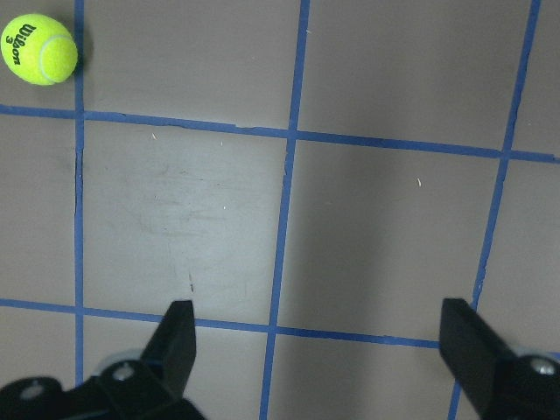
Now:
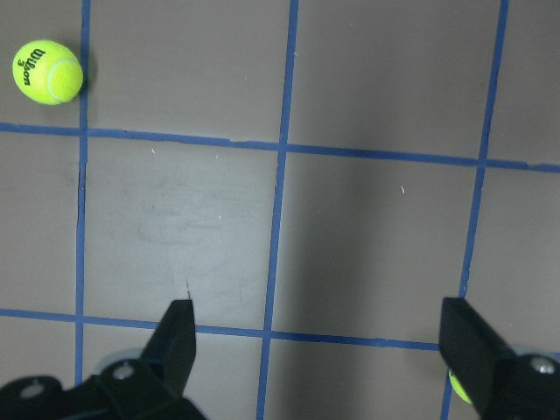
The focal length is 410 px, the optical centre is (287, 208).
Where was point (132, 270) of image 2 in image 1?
[132, 262]
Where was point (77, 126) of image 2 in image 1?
[72, 108]
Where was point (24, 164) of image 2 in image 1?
[18, 149]
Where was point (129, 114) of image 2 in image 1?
[127, 96]
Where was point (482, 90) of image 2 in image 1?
[510, 75]
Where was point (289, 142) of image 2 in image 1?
[298, 129]
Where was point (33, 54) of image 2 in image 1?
[22, 30]
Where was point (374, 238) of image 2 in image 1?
[387, 232]
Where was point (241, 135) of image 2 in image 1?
[247, 120]
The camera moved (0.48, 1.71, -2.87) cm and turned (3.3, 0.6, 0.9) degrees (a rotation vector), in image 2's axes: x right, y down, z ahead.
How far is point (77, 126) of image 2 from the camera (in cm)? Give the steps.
Match in image 1: (72, 108)
Lens distortion: small
Without the rotation = (72, 108) rotated by (-3.3, -0.6, -0.9) degrees = (68, 136)
Disparity in y = 136 − 126 = 10 px
Pixels from centre = 136 − 208 = -72 px
Depth = (focal length × move down − pixels from centre × move ahead) / disparity = (410 × 1.71 − (-72) × (-2.87)) / 10 = (701.1 − 206.64) / 10 = 494.46 / 10 = 49.4 cm
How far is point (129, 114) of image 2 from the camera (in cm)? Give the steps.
Match in image 1: (127, 96)
Lens distortion: small
Without the rotation = (127, 96) rotated by (-3.3, -0.6, -0.9) degrees = (123, 123)
Disparity in y = 123 − 114 = 9 px, too small to triangulate
Depth by eye ≈ 48.6 cm
